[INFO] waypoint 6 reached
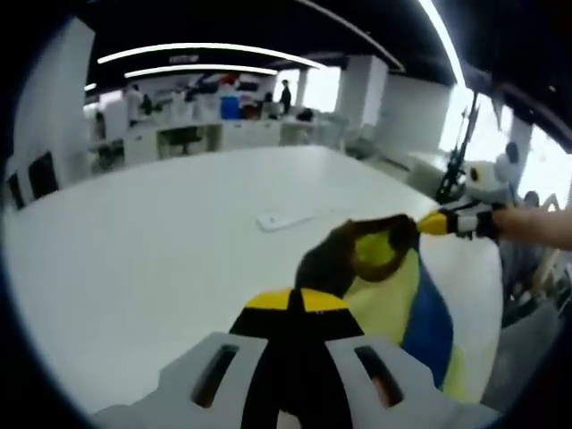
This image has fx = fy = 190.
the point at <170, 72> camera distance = 4.82m
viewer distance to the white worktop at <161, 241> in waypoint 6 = 0.31m
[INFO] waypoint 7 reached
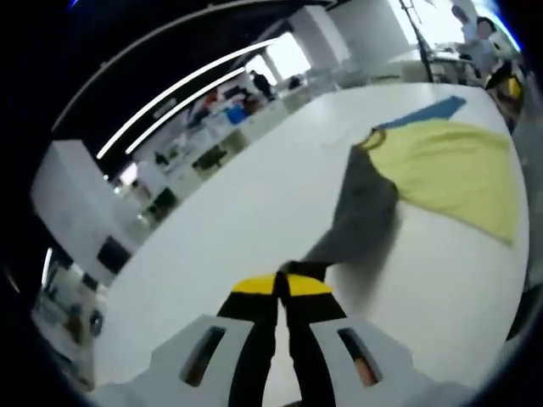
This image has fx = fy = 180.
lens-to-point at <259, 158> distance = 0.75m
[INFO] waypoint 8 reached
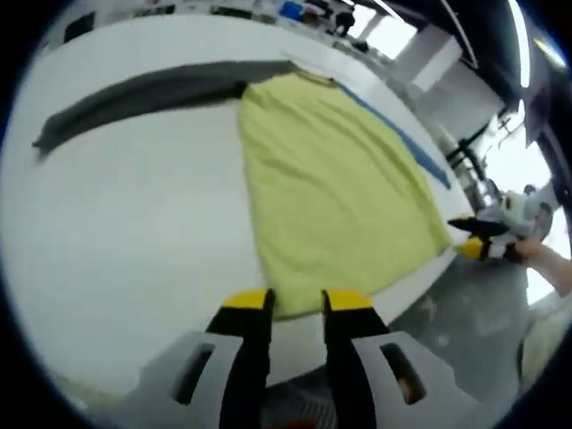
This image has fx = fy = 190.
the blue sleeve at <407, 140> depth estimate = 0.41m
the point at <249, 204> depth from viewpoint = 0.15m
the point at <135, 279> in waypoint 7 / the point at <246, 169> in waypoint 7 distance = 0.71m
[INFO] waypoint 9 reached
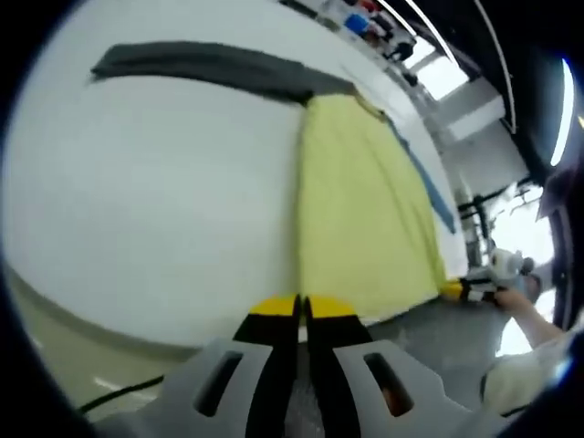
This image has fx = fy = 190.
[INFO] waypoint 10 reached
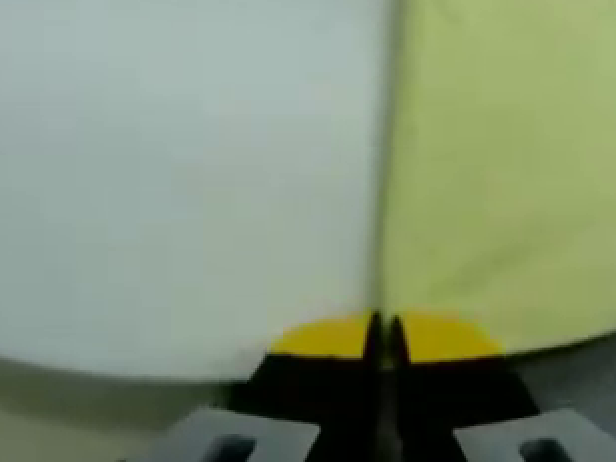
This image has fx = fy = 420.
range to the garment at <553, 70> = 0.16m
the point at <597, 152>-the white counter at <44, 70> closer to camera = the white counter at <44, 70>
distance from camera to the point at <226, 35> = 0.12m
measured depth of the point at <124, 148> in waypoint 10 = 0.11m
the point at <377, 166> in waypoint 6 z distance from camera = 3.89m
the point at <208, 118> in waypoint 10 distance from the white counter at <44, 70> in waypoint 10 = 0.05m
